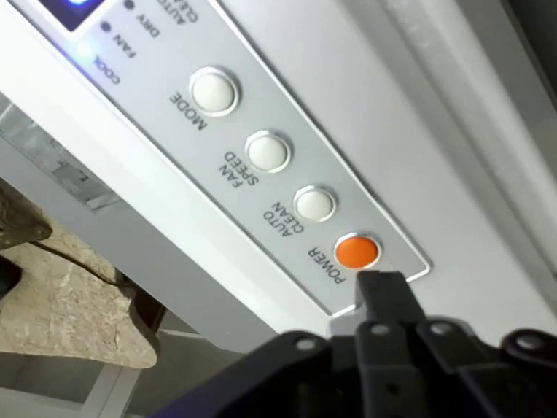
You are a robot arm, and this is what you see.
**Question:** Is the orange power button small enough across to fit a 4 cm opening? Format: JSON
**Answer:** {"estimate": true}

